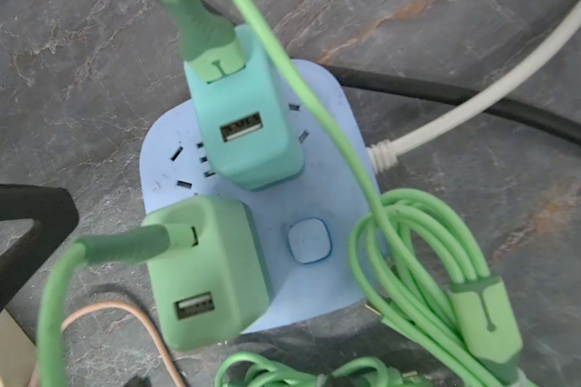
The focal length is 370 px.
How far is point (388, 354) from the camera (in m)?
0.16
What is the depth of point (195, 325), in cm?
10.6
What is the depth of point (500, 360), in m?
0.11
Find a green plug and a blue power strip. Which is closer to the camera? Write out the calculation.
Green plug: at (210, 49), depth ≈ 9.8 cm
Blue power strip: at (309, 211), depth ≈ 14.3 cm
Depths: 9.8 < 14.3
Closer to the camera: green plug
